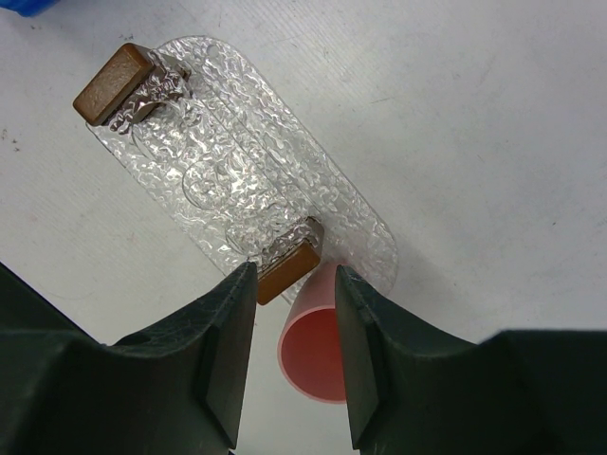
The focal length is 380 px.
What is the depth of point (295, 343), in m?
0.273
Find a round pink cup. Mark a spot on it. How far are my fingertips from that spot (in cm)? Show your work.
Where the fingertips would meet: pixel (294, 273), depth ~ 14.9 cm
Round pink cup: pixel (308, 343), depth ~ 29.1 cm
Ahead = object depth - fingertip depth = 29.1 - 14.9 = 14.2 cm
Right of the fingertips ~ 0.9 cm
Down from the fingertips ~ 7.3 cm
Straight-line distance = sqrt(ahead**2 + right**2 + down**2) = sqrt(14.2**2 + 0.9**2 + 7.3**2) = 16.0 cm
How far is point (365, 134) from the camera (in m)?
0.312
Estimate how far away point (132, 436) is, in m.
0.048
